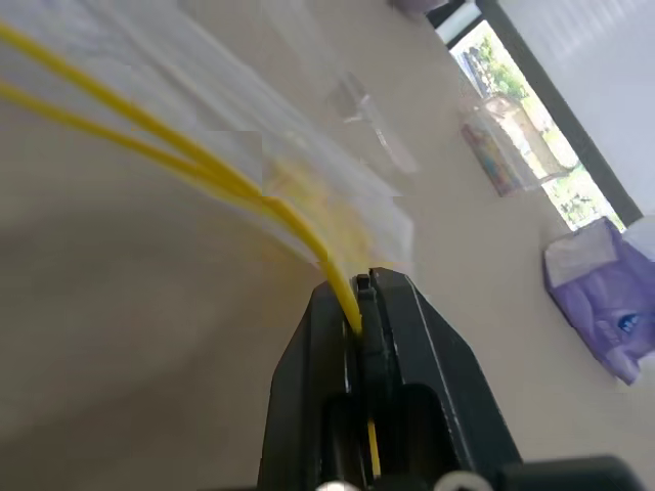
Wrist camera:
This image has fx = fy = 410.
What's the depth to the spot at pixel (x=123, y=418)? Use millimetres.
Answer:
Approx. 81 millimetres.
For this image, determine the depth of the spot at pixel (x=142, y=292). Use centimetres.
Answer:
Approx. 9.5 centimetres.
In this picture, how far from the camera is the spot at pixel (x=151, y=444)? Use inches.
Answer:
Approx. 3.2 inches.
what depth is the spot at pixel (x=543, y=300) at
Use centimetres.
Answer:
Approx. 31.9 centimetres.
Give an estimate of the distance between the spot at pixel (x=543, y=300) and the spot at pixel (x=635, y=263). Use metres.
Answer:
Approx. 0.074 metres.
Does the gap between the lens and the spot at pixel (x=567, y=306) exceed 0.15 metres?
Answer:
Yes.
